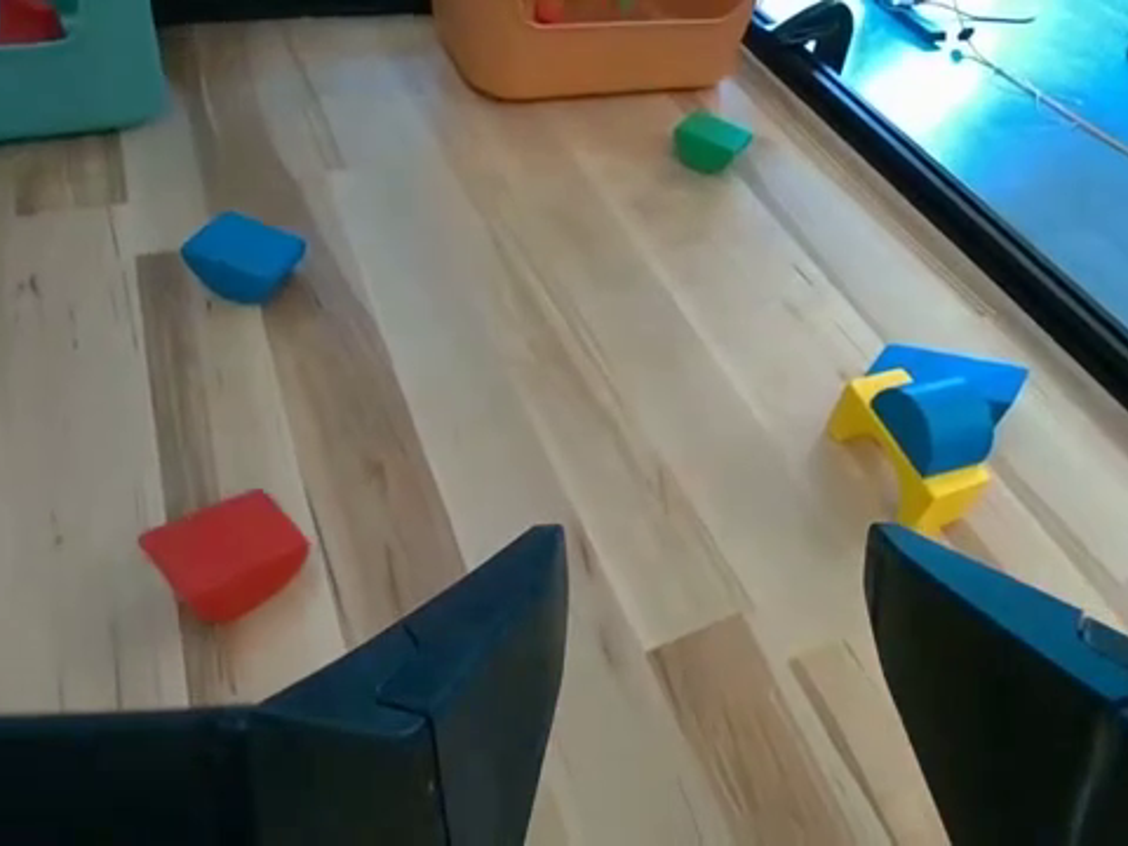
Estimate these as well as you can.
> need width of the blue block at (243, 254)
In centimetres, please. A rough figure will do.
around 4 cm
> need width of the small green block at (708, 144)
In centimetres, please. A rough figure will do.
around 4 cm
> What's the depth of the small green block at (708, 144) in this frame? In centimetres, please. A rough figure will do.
around 43 cm
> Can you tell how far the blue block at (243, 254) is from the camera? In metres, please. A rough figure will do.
around 0.31 m
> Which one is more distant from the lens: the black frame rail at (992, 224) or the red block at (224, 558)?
the black frame rail
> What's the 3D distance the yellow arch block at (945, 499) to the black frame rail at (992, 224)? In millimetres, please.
around 217 mm
